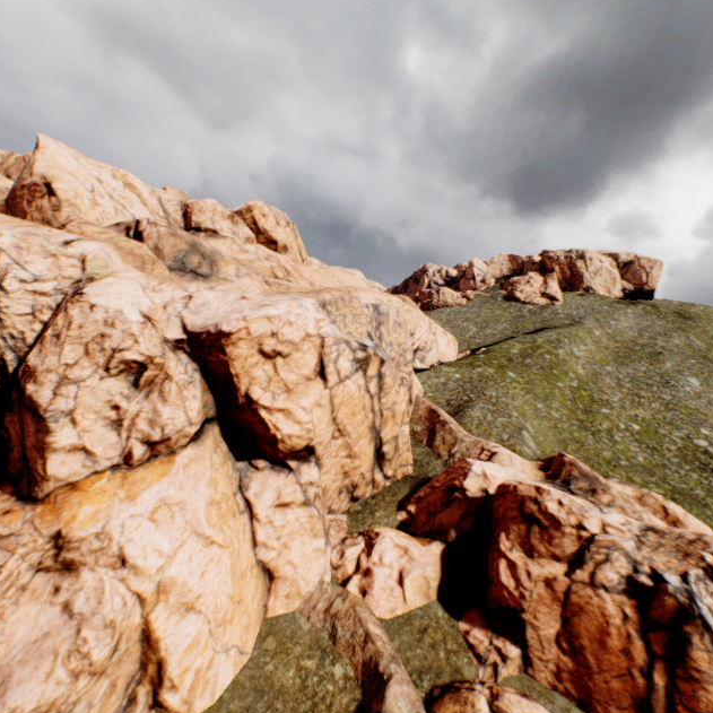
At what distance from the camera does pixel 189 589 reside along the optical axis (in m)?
15.4

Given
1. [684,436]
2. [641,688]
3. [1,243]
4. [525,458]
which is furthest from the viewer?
[684,436]

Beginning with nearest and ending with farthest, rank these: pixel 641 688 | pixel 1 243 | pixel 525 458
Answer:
pixel 641 688
pixel 1 243
pixel 525 458

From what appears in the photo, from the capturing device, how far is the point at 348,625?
17556 mm

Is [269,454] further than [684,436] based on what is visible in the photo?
No

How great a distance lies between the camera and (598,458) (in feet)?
119

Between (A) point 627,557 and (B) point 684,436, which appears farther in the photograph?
(B) point 684,436

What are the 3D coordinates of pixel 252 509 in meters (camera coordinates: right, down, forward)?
(-5.85, 8.59, 20.39)

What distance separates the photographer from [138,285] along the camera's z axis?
23.5 m

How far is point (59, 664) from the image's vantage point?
11943 mm

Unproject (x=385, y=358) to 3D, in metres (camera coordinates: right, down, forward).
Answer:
(2.12, 0.17, 26.00)

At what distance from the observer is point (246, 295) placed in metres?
26.3

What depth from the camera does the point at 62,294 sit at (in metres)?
21.0

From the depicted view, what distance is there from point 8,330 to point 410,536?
2646cm

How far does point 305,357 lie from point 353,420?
18.7ft

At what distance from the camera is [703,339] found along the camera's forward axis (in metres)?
66.6

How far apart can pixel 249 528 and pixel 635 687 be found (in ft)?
60.2

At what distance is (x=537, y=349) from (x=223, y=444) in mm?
48295

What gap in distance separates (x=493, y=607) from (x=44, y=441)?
23163mm

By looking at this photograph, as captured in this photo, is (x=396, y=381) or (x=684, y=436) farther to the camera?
(x=684, y=436)

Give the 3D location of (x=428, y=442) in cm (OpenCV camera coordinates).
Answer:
(693, 824, 3465)

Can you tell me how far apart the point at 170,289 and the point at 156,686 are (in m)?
20.9

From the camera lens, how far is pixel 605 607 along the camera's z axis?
1617 cm
